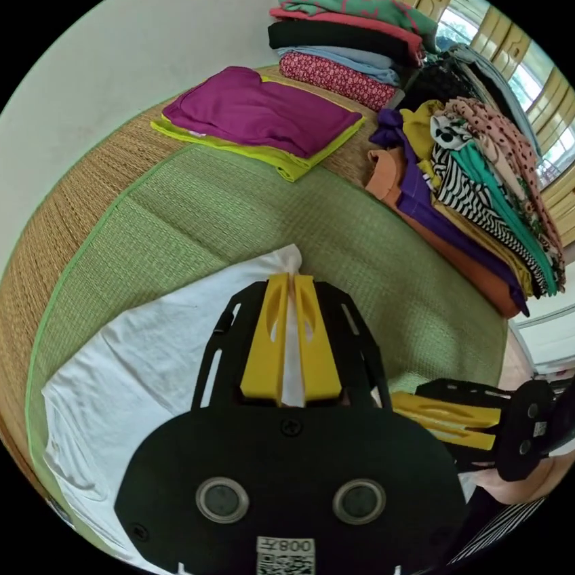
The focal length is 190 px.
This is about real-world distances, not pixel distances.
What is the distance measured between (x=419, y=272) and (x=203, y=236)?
10.74 inches

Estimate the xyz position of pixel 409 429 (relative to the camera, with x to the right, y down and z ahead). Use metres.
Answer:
(0.038, 0.045, 0.043)

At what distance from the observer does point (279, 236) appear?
0.202 meters

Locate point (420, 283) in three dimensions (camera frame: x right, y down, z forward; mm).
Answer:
(177, -5, 218)

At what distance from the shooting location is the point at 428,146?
0.647 ft

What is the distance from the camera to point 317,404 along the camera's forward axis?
2.42 inches

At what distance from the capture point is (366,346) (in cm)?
7.6

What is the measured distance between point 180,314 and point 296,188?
0.200 metres

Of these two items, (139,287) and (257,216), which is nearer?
(139,287)

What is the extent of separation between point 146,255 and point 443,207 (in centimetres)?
37.0

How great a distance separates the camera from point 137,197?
0.186 metres

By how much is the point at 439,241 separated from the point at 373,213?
11.1 centimetres

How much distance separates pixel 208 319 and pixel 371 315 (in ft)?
0.535

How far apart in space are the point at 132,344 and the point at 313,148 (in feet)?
1.051

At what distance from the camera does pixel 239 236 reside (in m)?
0.194

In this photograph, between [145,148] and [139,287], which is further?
[145,148]

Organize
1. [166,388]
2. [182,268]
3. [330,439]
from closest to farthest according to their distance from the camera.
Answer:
[330,439]
[166,388]
[182,268]

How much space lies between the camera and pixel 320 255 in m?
0.204

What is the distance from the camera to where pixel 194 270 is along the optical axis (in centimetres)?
17.6

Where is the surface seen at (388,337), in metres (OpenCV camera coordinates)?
(0.111, 0.055, 0.188)

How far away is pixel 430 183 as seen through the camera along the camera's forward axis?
0.192 m

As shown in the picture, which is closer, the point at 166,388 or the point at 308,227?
the point at 166,388

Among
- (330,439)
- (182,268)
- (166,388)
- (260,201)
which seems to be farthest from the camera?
(260,201)
